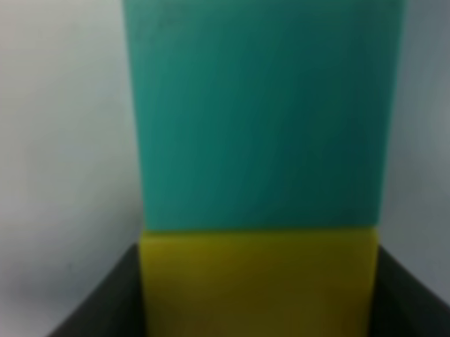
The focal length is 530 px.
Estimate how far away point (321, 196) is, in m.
0.096
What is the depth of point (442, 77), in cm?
12.4
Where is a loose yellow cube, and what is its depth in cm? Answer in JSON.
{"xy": [258, 280], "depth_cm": 10.2}
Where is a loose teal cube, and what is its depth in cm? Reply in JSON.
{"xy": [263, 95], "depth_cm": 8.7}
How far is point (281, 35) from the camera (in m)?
0.083
